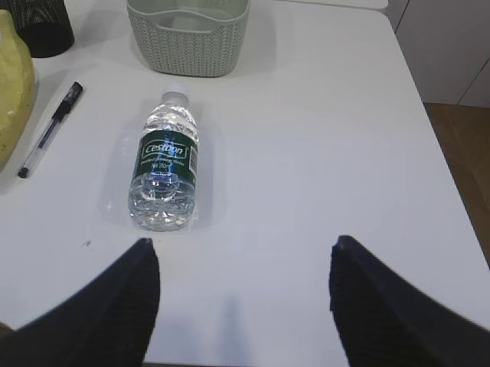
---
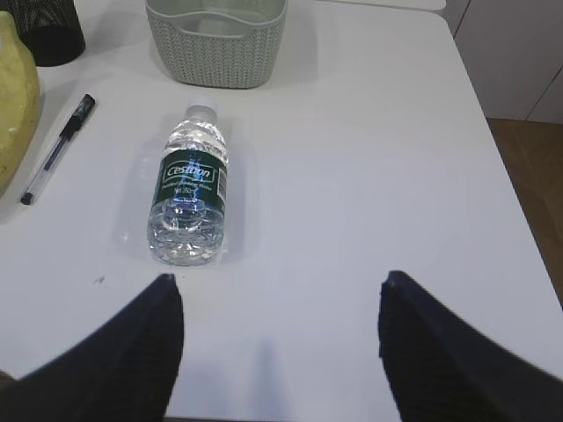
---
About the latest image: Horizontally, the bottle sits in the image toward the left.
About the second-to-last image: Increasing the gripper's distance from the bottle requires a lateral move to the right.
